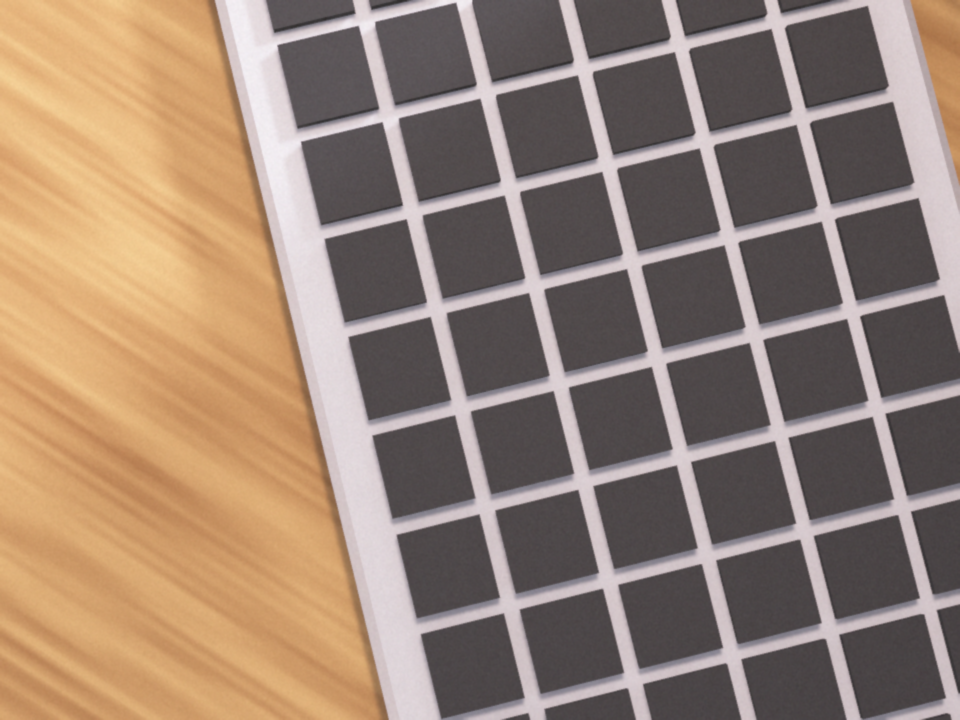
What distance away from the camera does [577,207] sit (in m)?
0.41

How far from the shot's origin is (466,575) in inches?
15.98

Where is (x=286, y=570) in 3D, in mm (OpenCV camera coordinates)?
(-37, 41, 422)

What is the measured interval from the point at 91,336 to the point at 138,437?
0.02m

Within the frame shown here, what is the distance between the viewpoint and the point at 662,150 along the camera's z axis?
41.6 centimetres

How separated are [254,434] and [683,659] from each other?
93 mm

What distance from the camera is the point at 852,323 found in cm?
41.4

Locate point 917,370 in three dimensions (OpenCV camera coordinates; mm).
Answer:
(82, 2, 411)

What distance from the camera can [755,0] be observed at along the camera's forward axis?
416 millimetres

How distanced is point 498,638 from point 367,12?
12.1cm

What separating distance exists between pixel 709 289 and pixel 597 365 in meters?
0.03

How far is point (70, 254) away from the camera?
426mm

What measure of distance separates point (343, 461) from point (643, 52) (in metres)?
0.10

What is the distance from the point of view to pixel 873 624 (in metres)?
0.41

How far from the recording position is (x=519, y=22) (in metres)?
0.41

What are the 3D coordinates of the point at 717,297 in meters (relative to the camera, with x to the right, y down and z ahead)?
(0.045, -0.012, 0.411)

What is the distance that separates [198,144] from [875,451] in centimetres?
14.3

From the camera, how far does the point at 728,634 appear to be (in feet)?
1.34
